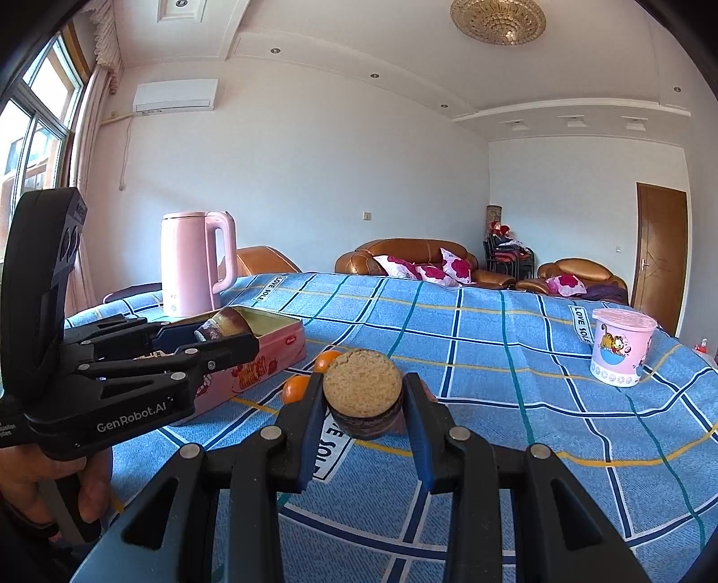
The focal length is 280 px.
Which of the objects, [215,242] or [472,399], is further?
[215,242]

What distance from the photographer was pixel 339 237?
275.8cm

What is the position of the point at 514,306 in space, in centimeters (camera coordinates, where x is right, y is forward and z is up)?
(25.6, 41.2, 0.4)

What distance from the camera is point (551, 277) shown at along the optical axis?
2.964 metres

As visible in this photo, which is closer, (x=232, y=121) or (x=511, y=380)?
(x=511, y=380)

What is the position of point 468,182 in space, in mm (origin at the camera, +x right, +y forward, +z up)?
(1618, 3671, 1931)

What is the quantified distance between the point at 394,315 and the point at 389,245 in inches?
99.71

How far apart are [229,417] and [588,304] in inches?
22.71

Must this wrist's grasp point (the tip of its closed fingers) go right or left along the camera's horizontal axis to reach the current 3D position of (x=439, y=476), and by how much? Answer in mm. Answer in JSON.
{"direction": "right", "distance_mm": 20}

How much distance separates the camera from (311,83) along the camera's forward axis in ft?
6.951

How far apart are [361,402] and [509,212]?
183.60 inches

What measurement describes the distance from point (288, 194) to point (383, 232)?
3.864ft

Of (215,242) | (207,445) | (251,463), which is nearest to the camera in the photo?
(251,463)

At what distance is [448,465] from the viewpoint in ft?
0.216

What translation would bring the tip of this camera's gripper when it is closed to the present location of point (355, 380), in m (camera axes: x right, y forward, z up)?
(-0.004, -0.021, 0.008)

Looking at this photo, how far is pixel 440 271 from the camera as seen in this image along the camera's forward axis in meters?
2.770

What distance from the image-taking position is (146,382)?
84mm

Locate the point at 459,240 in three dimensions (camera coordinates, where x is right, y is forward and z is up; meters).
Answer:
(1.418, 3.751, 0.991)

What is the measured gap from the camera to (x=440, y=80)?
2270 mm

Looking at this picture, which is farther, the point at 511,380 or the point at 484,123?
the point at 484,123

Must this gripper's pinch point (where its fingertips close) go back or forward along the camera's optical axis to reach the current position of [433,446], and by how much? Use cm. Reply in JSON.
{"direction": "back", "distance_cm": 5.7}

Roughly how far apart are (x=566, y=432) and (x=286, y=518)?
0.216 m

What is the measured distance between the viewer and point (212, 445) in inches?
6.56

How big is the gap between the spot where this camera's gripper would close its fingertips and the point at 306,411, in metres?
0.046

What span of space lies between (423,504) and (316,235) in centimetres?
266.6

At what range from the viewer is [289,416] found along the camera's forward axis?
0.085m

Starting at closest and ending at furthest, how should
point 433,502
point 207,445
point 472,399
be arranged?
point 433,502 < point 207,445 < point 472,399
